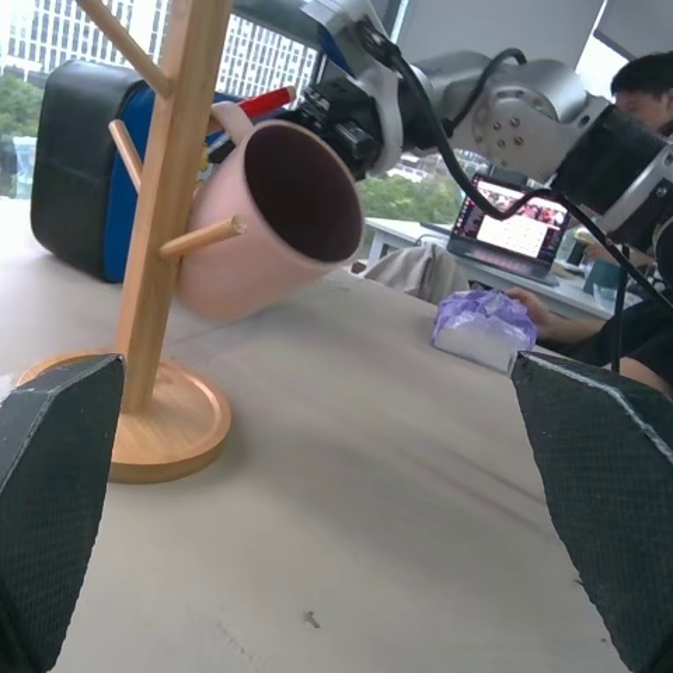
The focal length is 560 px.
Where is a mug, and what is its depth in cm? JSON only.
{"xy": [248, 276], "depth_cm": 27.2}
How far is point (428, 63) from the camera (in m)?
0.37
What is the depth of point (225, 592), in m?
0.22
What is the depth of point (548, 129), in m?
0.34
